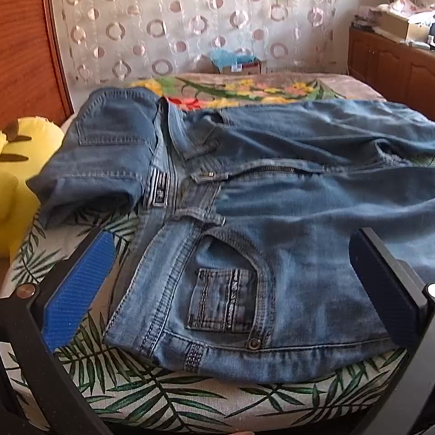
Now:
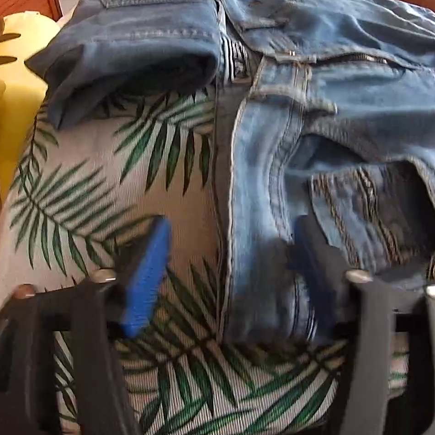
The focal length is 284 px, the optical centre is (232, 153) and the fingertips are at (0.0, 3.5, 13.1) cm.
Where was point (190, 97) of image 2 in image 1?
[126, 215]
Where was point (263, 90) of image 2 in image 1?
[179, 211]
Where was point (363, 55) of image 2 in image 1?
[270, 167]
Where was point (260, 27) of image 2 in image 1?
[197, 155]
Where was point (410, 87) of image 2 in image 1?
[309, 191]
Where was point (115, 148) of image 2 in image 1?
[77, 245]
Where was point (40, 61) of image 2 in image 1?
[34, 185]
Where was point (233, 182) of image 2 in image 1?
[135, 275]
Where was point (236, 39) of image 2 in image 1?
[178, 165]
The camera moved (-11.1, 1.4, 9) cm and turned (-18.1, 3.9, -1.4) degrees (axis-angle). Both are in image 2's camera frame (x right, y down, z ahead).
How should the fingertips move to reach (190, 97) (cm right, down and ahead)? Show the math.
Same point in image 1: (126, 215)
Lens distortion: too large to triangulate
Depth ≈ 21.3 cm
Right of the camera = (x − centre x) × depth / focal length = (190 − 232) × 21.3 / 284 = -3.1 cm
Down from the camera = (y − centre y) × depth / focal length = (97 − 153) × 21.3 / 284 = -4.2 cm
Offset = (right, down, depth) − fingertips = (-3.1, -4.2, 21.3) − (0.0, 3.5, 13.1) = (-3.1, -7.7, 8.2) cm
Between the fingers? no
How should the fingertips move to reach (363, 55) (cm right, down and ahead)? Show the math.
Same point in image 1: (270, 167)
Lens distortion: too large to triangulate
Depth ≈ 23.4 cm
Right of the camera ≈ 12.3 cm
Down from the camera ≈ -9.1 cm
Offset = (right, down, depth) − fingertips = (12.3, -9.1, 23.4) − (0.0, 3.5, 13.1) = (12.3, -12.6, 10.3) cm
Between the fingers? no
